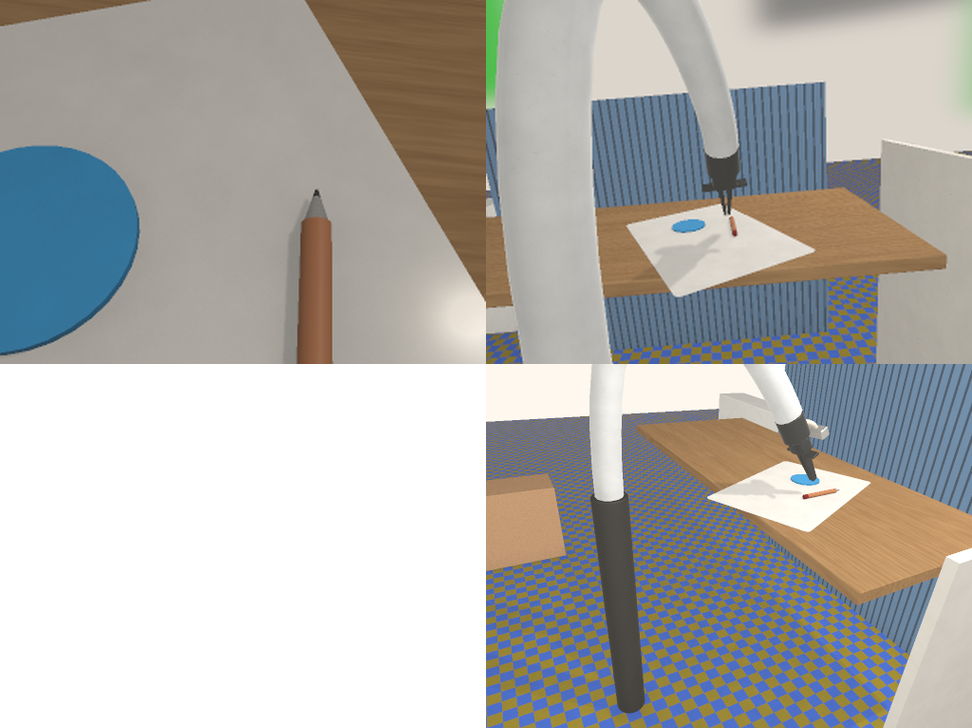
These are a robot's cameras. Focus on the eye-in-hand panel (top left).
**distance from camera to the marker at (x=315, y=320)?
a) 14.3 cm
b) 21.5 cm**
a

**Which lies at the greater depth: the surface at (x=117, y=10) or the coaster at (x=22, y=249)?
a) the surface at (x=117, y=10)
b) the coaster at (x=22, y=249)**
a

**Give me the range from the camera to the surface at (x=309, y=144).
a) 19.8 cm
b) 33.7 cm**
a

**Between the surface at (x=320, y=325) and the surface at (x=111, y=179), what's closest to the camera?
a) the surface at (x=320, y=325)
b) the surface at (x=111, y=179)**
a

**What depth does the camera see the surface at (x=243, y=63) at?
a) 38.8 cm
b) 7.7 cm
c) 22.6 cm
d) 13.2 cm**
c

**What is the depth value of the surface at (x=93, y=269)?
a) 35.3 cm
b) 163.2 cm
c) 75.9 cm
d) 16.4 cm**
d

